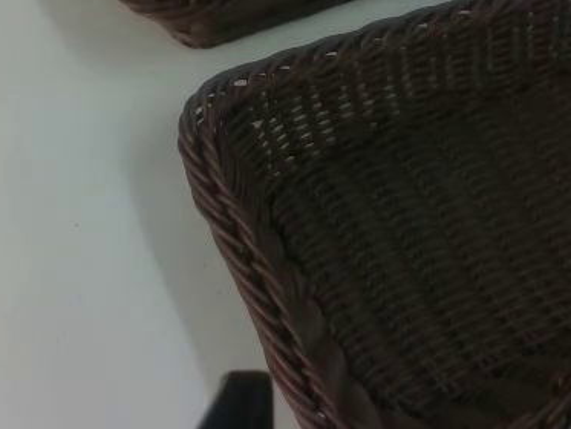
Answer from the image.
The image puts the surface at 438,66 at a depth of 44.6 cm.
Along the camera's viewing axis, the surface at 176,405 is 40.4 cm out.
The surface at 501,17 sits 44.1 cm from the camera.
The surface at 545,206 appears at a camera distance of 45.2 cm.
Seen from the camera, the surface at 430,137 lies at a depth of 46.2 cm.
